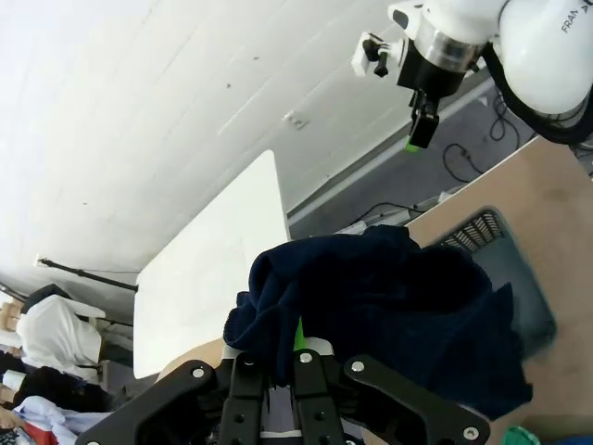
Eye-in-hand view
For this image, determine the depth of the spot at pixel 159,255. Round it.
The spot at pixel 159,255 sits about 156 cm away.
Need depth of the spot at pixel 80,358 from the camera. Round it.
Somewhere near 235 cm.
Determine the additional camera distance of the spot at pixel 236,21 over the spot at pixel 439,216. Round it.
Roughly 51 cm farther from the camera.
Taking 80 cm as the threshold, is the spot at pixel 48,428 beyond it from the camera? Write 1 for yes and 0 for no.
1
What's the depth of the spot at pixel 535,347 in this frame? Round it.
Its depth is about 41 cm.
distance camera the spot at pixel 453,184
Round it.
It's about 154 cm away.
